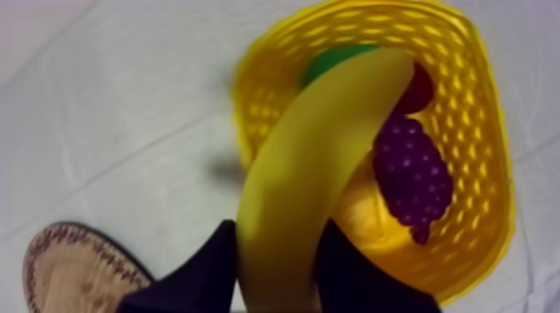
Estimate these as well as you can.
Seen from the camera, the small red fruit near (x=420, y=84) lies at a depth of 0.246 meters.
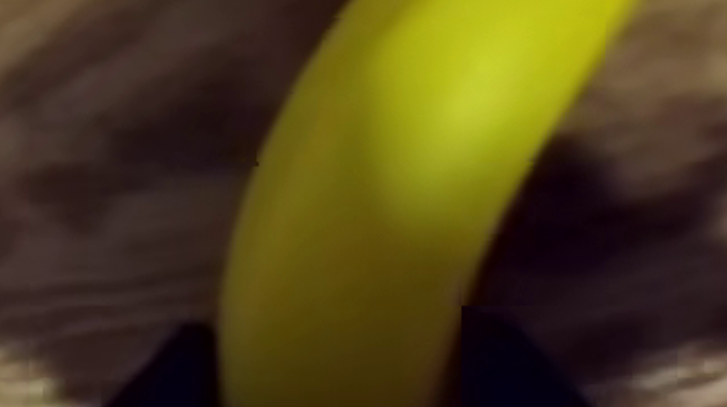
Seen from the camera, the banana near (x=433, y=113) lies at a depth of 0.093 meters.
